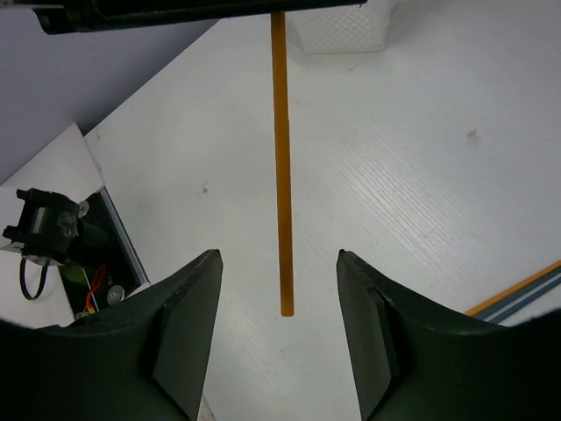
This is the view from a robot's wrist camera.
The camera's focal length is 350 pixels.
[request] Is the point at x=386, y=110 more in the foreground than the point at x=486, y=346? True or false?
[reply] False.
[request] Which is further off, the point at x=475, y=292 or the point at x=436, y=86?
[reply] The point at x=436, y=86.
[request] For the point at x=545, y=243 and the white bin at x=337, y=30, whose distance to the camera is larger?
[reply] The white bin at x=337, y=30.
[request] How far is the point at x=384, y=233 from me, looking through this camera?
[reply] Roughly 39.6 cm.
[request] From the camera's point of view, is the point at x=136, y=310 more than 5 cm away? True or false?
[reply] True.
